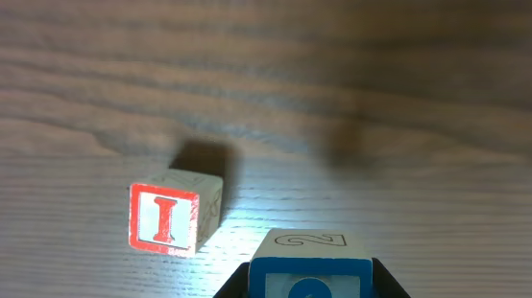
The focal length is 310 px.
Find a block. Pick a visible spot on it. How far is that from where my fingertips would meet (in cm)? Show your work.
Where the fingertips would meet: pixel (303, 285), depth ≈ 9.5 cm
Block: pixel (310, 278), depth ≈ 7.6 cm
Forward = object depth − fingertip depth = 7.6 − 9.5 = -1.9 cm
Right of the fingertips ≈ 0.2 cm
Down from the fingertips ≈ -0.9 cm
Total distance = √(forward² + right² + down²) = √((-1.9)² + 0.2² + (-0.9)²) = 2.1 cm
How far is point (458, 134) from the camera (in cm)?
14.4
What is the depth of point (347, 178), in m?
0.151
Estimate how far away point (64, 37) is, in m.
0.148
